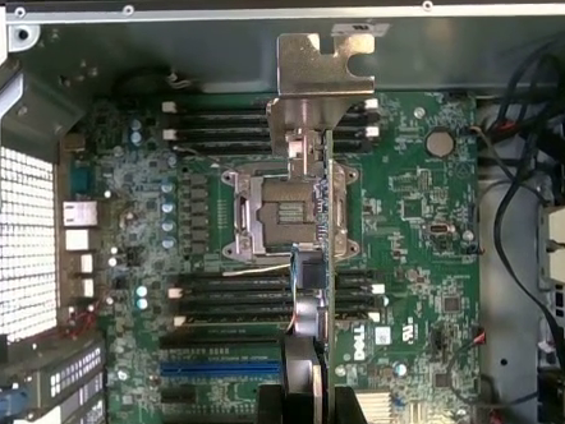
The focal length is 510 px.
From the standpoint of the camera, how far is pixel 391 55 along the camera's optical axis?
317 mm

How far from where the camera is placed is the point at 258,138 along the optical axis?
0.382 metres

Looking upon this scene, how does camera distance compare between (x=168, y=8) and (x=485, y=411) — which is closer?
(x=168, y=8)

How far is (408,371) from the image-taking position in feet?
1.240

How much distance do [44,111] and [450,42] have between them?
23.1 cm

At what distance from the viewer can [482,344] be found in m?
0.388

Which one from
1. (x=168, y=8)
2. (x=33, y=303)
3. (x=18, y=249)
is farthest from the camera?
(x=33, y=303)

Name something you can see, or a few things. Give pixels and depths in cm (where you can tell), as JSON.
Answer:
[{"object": "motherboard", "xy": [412, 229], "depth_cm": 38.4}, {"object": "gpu", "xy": [312, 305]}]

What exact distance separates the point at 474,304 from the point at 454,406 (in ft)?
0.261

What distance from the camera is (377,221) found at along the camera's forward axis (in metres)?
0.383

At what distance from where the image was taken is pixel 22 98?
0.252 m

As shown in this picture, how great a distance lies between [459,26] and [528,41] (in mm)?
57

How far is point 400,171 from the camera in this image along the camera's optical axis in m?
0.385

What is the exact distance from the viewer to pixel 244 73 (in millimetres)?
352

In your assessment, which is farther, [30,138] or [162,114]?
[162,114]

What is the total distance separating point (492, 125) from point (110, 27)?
0.900ft

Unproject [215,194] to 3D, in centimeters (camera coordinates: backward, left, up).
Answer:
(-37.9, 5.0, 1.2)

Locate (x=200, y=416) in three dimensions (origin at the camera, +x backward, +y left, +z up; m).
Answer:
(-0.369, 0.062, -0.155)
